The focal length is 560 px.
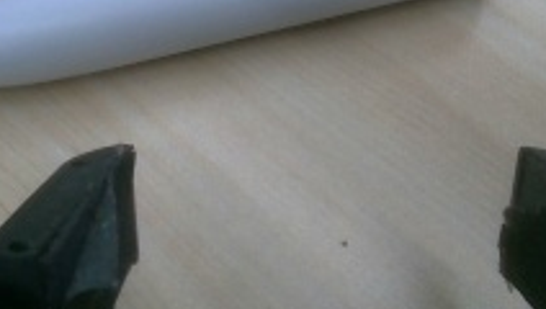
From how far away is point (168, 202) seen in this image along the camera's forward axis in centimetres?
13.4

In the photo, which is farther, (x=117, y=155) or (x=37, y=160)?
(x=37, y=160)

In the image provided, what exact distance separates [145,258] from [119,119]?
3.7 centimetres

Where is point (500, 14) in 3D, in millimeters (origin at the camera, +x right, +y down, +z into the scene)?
(66, -41, 160)

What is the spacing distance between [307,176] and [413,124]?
3.1 cm

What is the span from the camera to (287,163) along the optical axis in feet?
0.46

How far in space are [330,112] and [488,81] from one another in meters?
0.04

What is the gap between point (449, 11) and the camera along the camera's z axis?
0.16 meters

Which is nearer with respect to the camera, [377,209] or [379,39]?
[377,209]

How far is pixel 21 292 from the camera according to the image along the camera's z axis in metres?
0.06

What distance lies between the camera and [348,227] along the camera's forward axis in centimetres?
13.3

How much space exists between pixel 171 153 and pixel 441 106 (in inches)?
2.80

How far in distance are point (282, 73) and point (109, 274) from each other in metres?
0.08

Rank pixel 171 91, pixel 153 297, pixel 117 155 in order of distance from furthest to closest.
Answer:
pixel 171 91, pixel 153 297, pixel 117 155

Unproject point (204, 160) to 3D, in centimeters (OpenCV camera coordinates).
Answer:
(-1.7, 0.2, 13.8)

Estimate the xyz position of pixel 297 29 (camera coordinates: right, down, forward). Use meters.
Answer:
(0.007, -0.035, 0.156)

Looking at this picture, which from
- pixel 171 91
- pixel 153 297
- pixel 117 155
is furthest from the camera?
pixel 171 91

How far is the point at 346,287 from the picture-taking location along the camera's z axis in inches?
4.99

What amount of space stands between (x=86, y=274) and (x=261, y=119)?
76 millimetres

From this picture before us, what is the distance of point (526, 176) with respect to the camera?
0.302ft

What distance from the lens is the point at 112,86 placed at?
0.15 metres

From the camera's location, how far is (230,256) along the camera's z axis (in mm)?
129
